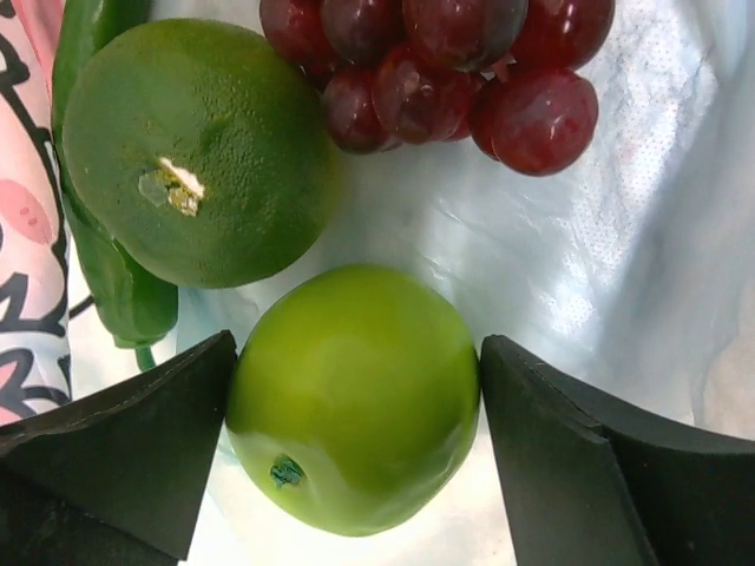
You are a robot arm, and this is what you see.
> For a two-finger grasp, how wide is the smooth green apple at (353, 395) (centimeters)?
about 7.0cm
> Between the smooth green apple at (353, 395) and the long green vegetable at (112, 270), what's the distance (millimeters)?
about 109mm
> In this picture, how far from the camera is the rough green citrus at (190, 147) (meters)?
about 0.109m
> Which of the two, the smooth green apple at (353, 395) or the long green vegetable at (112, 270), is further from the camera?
the long green vegetable
